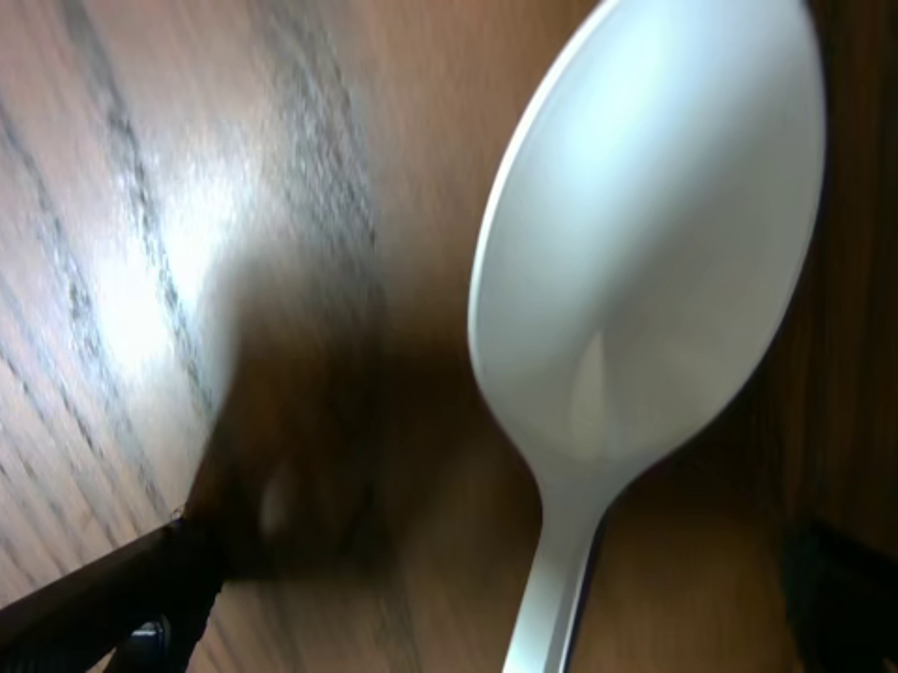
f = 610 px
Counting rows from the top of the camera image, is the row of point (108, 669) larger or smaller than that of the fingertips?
The row number is larger for point (108, 669).
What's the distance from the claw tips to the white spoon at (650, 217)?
Close to 57 millimetres.
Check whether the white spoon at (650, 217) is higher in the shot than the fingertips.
Yes.
